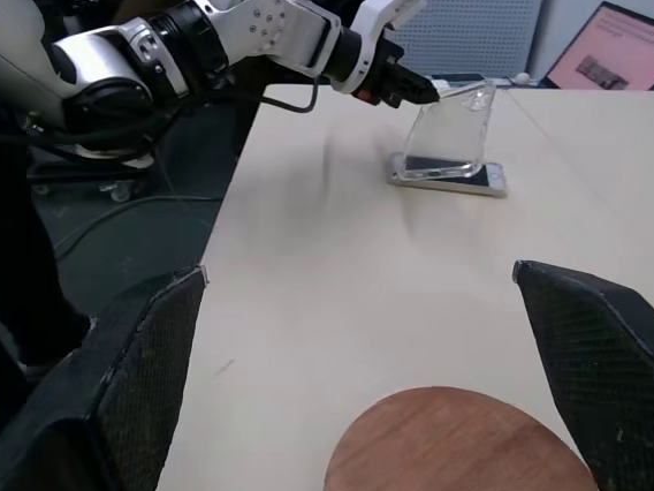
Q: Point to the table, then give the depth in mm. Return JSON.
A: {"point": [333, 261], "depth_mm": 374}
